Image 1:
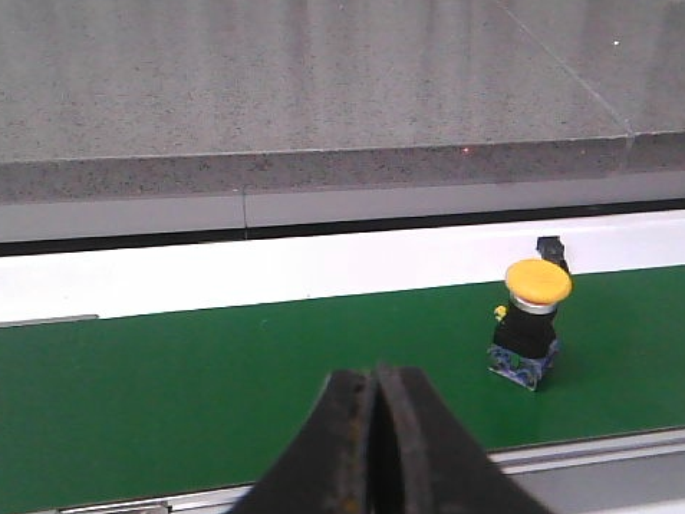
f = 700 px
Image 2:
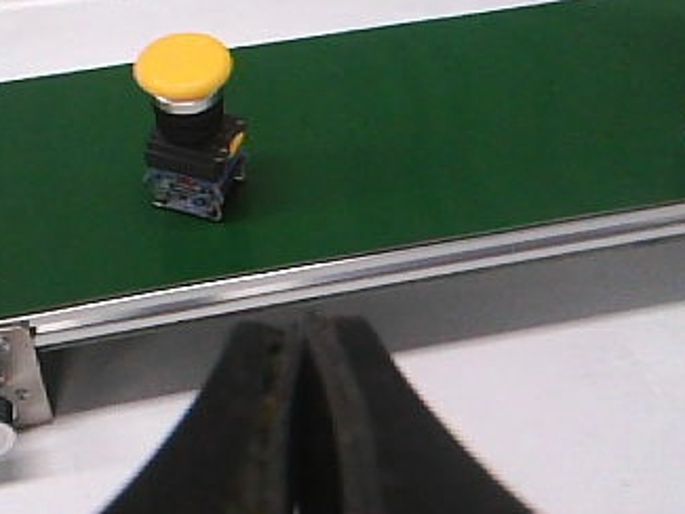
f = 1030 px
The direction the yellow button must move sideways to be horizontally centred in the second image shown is right.
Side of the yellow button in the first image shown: right.
